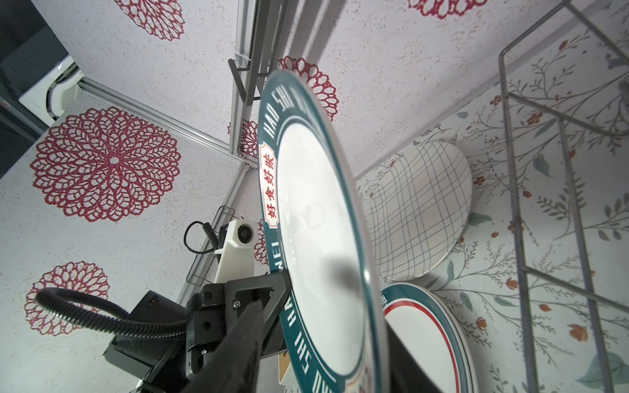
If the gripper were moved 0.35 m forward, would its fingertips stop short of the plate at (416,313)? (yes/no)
No.
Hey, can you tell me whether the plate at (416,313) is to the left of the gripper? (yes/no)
No.
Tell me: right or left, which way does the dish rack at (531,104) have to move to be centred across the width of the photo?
left
